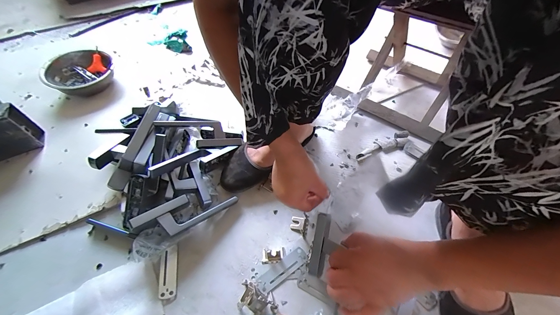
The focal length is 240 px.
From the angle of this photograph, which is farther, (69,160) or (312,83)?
(69,160)

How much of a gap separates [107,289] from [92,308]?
2.9cm

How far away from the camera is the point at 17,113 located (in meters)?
0.560

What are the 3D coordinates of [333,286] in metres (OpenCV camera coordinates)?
(0.071, 0.170, 0.316)

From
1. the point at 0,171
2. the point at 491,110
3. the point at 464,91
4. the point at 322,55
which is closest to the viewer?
the point at 491,110

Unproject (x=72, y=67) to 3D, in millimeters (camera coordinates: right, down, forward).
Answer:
(-624, -270, 720)

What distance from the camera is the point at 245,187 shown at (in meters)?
0.492

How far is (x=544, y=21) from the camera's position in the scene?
0.143 meters

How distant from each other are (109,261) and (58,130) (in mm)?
416

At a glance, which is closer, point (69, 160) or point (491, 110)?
point (491, 110)

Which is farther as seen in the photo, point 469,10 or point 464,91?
point 469,10

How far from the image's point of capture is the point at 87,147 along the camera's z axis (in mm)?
603

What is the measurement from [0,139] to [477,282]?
884mm

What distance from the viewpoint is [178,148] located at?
55.8 centimetres

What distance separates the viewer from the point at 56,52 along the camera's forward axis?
100.3 centimetres

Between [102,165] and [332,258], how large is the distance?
1.580ft

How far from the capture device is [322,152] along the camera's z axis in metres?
0.558

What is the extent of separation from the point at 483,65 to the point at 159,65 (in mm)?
832

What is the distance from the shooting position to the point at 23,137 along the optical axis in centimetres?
56.7

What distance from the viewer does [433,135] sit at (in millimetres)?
557

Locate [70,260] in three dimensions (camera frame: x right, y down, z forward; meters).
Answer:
(-0.379, 0.186, 0.432)

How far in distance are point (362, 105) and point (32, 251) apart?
761mm

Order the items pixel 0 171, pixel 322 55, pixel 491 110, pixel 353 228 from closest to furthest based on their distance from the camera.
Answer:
pixel 491 110, pixel 322 55, pixel 353 228, pixel 0 171
